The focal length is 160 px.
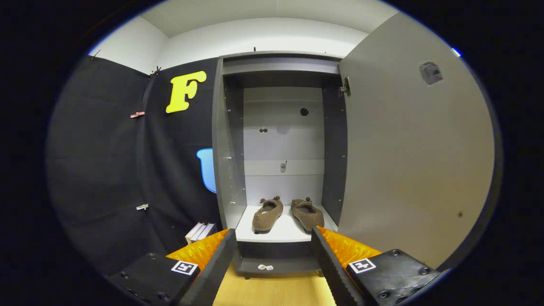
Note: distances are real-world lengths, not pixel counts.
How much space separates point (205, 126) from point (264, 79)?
0.518 m

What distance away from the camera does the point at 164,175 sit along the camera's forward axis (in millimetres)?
825

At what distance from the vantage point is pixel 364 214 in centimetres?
28.7

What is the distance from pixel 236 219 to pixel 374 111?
0.541 metres

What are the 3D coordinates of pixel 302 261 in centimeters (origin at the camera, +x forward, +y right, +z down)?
(47.2, 11.9, 49.1)

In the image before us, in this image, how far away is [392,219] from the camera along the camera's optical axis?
190 millimetres

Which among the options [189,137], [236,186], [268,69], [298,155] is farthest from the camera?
[189,137]

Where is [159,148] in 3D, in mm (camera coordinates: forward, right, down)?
(813, -716, -49)

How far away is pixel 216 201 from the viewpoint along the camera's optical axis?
88.0cm

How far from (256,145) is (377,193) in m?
0.533

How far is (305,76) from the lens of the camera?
1.492 ft

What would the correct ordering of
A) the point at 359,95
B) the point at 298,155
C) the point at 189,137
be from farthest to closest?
1. the point at 189,137
2. the point at 298,155
3. the point at 359,95

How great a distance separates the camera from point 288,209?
643 millimetres

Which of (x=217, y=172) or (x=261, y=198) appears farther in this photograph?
(x=261, y=198)

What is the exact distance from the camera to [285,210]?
63.1cm

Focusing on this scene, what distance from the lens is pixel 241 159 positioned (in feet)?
2.112

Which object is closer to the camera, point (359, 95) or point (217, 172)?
point (359, 95)

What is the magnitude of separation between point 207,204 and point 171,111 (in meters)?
0.725

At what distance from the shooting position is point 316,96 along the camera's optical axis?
66.0 cm

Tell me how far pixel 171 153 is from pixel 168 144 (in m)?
0.075

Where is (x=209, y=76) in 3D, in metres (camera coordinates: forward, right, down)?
(0.846, -0.400, -0.577)

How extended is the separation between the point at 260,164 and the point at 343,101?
1.481 feet

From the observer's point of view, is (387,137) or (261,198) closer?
(387,137)
